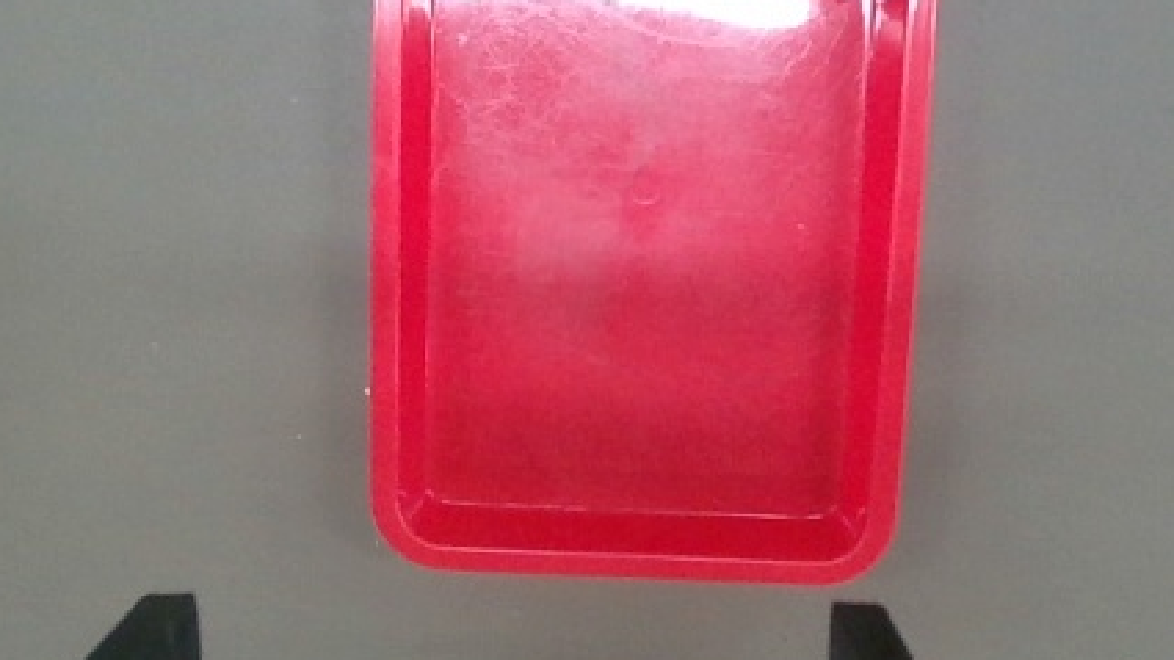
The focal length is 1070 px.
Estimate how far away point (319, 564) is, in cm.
57.5
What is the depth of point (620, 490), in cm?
56.4
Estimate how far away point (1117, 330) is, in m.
0.55
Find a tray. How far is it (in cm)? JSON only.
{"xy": [653, 106], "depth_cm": 53.6}
